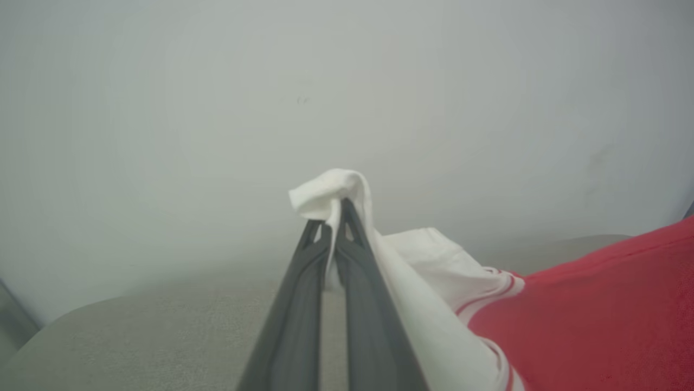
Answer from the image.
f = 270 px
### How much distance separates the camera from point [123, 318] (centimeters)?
35.4

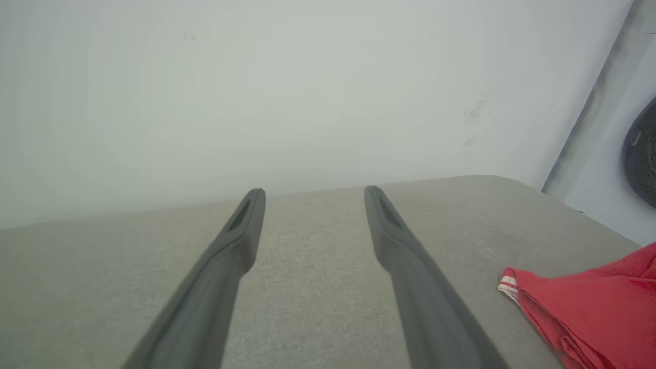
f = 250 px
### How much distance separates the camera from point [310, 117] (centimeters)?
58.5

